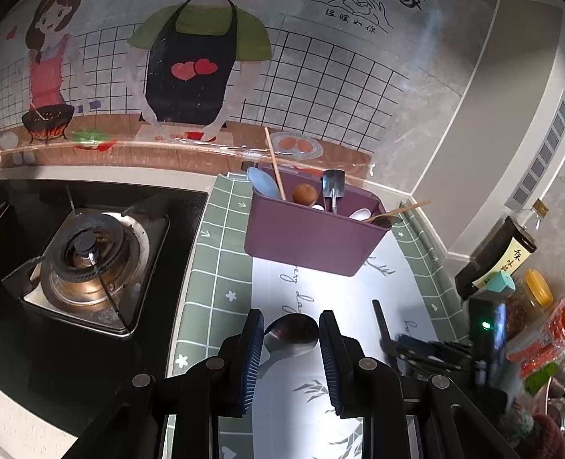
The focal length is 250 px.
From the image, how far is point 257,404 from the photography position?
203 mm

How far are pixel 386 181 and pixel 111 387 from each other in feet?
2.036

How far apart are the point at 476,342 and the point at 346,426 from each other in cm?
16.3

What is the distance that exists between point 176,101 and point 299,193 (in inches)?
12.50

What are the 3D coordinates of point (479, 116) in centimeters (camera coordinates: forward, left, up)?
(34.1, -39.2, 24.3)

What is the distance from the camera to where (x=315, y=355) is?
0.856 ft

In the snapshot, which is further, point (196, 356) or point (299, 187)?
point (299, 187)

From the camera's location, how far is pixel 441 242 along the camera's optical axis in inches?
17.04

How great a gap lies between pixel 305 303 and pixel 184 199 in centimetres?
27.0

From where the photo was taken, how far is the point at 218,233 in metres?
0.367

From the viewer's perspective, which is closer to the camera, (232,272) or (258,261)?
(232,272)

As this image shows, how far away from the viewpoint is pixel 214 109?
0.414 metres

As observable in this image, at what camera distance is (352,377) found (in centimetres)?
6.9

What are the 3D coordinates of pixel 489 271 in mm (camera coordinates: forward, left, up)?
(348, -400, -72)

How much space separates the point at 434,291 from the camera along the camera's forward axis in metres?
0.396

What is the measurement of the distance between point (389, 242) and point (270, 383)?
0.369 m

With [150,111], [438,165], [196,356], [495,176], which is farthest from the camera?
[438,165]

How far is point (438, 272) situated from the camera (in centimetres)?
40.8

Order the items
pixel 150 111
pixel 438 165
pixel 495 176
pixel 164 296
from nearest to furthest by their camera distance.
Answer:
pixel 164 296, pixel 495 176, pixel 150 111, pixel 438 165

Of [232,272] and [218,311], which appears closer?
[218,311]

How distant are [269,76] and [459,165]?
41.1cm

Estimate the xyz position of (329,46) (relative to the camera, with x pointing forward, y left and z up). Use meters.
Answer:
(0.340, -0.078, 0.325)

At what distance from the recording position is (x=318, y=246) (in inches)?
13.14
